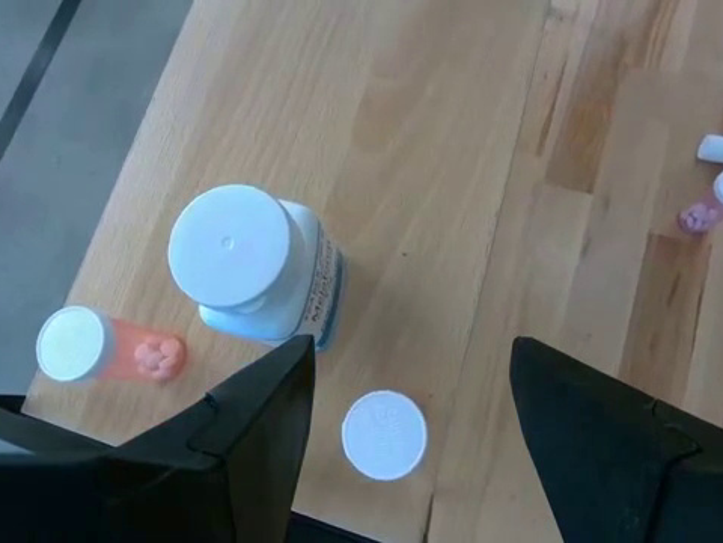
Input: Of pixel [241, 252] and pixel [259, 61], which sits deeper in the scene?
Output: pixel [259, 61]
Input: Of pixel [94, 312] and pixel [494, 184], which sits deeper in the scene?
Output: pixel [494, 184]
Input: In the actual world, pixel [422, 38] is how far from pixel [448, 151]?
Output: 6.6 centimetres
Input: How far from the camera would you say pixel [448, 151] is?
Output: 23.2 centimetres
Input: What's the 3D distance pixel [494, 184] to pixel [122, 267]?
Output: 18.5 centimetres
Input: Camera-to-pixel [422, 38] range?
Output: 25.0 centimetres
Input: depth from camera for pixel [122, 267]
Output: 24.4 centimetres
